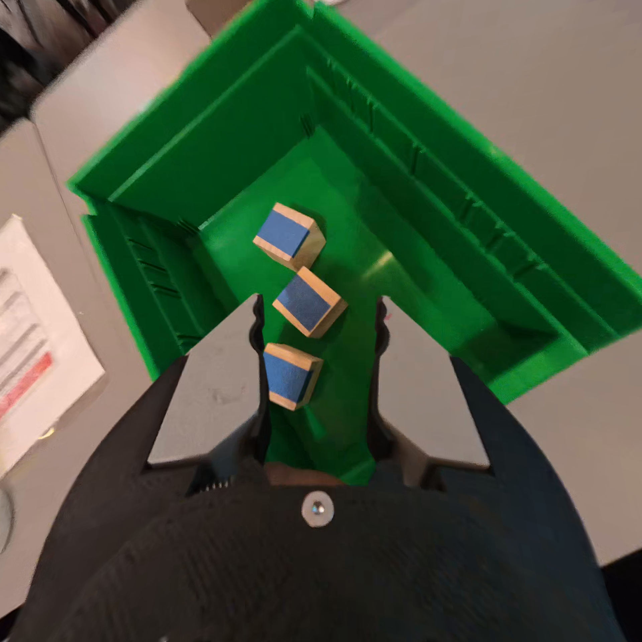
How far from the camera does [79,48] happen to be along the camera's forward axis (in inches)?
61.02

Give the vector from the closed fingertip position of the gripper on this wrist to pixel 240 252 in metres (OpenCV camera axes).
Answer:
(-0.080, -0.054, 0.117)

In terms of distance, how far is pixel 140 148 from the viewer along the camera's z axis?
0.20 m

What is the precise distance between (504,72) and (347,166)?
5.93 inches

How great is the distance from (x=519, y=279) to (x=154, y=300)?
23.6 cm

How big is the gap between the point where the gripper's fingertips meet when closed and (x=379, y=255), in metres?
0.11

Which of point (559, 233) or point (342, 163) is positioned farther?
point (342, 163)

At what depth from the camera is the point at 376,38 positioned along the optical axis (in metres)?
0.27

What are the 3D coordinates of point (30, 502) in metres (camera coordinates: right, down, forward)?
(-0.319, 0.199, 0.296)

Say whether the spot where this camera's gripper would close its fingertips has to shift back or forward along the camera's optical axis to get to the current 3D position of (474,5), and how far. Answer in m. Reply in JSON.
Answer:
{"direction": "forward", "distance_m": 0.094}

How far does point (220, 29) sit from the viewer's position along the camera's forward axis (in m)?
0.32

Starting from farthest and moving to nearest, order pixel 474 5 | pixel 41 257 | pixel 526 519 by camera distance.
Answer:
pixel 41 257 → pixel 474 5 → pixel 526 519

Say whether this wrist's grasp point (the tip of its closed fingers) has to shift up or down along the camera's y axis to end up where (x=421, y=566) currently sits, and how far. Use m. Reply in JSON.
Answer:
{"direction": "down", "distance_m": 0.054}

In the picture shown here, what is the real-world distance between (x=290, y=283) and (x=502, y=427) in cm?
16.5

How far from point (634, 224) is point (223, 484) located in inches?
11.82

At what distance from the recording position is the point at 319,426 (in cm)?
22.7

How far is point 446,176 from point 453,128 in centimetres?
2.7

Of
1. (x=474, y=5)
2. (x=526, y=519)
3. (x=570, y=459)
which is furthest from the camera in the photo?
(x=474, y=5)

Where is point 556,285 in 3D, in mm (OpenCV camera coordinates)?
(119, -18, 136)

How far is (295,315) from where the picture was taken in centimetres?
20.4

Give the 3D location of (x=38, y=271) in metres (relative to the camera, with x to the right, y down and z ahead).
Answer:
(-0.359, -0.063, 0.342)

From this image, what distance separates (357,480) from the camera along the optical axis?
0.17m

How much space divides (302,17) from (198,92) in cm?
8.7

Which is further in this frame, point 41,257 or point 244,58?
point 41,257

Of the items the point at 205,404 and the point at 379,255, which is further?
the point at 379,255

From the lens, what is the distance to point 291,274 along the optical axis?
0.25m

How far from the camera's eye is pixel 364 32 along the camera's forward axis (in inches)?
10.72
